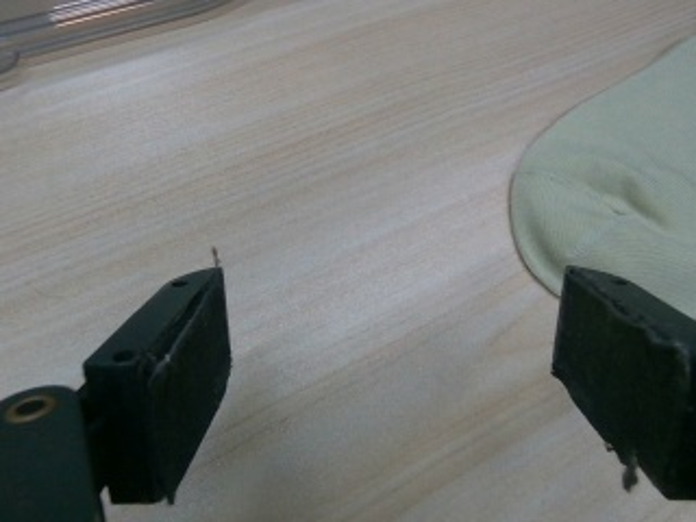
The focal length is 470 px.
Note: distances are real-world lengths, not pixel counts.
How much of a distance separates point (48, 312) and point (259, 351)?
0.182 ft

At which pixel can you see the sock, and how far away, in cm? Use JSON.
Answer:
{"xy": [679, 207], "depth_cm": 15.2}

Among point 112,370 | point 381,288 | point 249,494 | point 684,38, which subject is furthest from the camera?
point 684,38

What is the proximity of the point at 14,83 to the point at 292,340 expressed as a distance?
125 mm

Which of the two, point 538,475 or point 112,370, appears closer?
point 112,370

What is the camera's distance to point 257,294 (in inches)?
5.08

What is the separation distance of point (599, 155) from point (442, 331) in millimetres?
87

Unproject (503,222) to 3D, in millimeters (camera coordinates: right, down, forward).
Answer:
(48, -12, 145)

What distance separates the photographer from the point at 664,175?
157 mm

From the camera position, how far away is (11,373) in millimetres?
116

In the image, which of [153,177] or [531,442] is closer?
[531,442]

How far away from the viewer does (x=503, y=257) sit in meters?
0.140

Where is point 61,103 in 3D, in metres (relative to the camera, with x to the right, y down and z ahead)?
(-0.091, -0.050, 0.152)

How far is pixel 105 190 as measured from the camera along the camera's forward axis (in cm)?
13.9

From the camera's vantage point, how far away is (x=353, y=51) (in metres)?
0.171

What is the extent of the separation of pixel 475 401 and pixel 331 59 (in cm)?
12.4

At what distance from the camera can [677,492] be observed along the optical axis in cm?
6.4

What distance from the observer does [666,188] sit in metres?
0.155
